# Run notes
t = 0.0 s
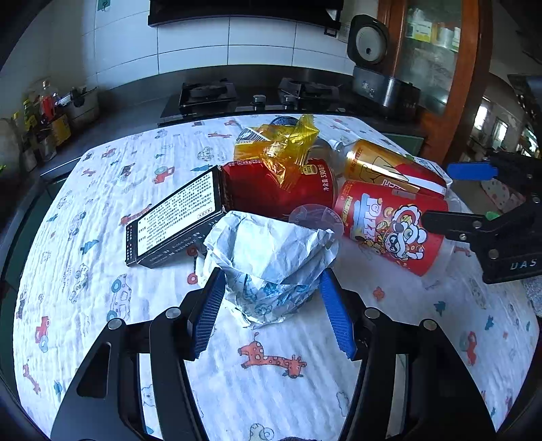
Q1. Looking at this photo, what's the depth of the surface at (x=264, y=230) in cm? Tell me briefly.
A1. That's 10.0 centimetres.

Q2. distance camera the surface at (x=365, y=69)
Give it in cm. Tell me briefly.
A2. Roughly 66.4 centimetres from the viewpoint.

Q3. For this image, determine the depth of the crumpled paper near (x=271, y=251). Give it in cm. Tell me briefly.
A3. About 9.3 centimetres from the camera.

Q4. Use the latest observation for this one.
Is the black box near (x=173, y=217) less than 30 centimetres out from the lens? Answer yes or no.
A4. Yes

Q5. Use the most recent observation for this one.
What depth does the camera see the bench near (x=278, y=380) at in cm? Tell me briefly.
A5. Roughly 11.3 centimetres from the viewpoint.

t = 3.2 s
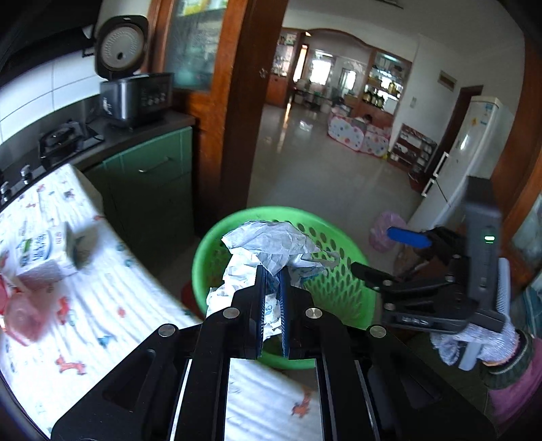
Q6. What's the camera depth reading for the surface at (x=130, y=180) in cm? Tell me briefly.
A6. The camera is 58.7 centimetres from the surface at (x=130, y=180).

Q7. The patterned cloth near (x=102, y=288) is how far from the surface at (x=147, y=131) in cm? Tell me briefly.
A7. Just about 58.5 centimetres.

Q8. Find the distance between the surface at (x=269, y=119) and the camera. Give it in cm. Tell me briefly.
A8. The depth is 354.4 centimetres.

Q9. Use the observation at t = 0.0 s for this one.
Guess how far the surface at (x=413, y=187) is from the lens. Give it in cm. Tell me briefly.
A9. Looks like 20.8 centimetres.

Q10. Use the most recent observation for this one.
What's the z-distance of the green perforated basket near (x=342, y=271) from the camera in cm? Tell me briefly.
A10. It's roughly 35.5 centimetres from the lens.

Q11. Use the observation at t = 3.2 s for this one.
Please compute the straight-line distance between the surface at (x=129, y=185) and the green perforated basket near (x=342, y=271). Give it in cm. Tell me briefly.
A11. Looks like 69.8 centimetres.

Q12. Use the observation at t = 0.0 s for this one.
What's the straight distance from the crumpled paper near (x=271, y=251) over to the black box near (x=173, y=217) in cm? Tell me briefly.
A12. About 9.6 centimetres apart.

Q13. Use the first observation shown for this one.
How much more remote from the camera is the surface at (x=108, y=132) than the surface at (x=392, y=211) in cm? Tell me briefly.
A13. Estimated 30.7 centimetres.

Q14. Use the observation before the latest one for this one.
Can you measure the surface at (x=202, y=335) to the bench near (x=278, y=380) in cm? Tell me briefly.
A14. About 8.6 centimetres apart.

